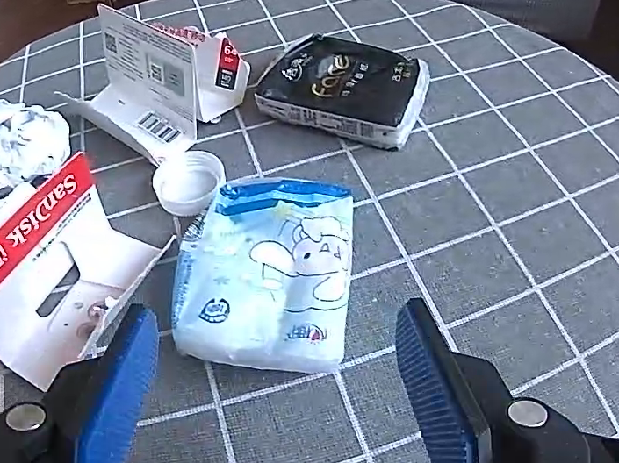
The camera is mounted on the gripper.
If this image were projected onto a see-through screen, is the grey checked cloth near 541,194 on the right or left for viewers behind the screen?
left

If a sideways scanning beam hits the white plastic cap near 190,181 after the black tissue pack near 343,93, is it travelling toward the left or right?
left

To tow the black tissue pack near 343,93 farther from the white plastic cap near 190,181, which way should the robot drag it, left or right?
right

